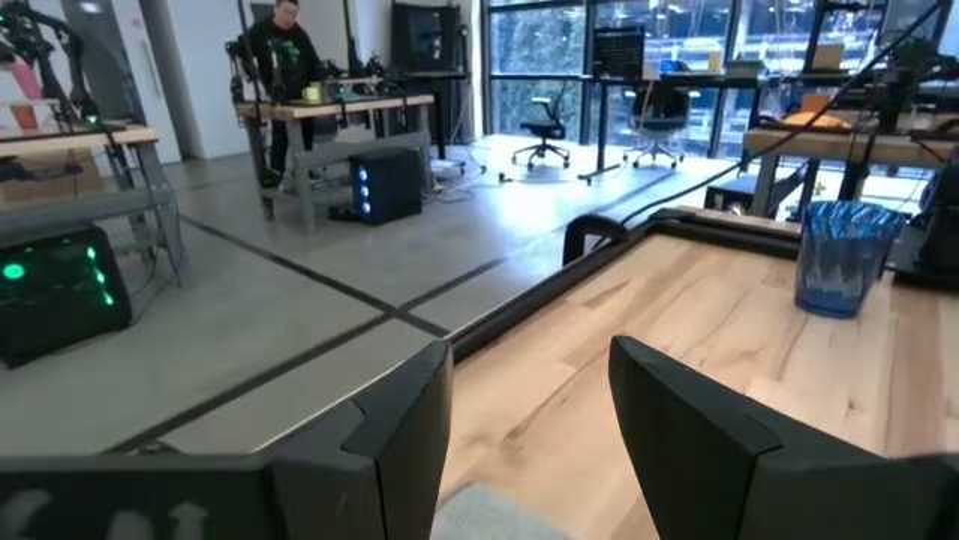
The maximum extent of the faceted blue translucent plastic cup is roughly 13.0 centimetres.
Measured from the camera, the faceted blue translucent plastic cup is 52.0 centimetres away.
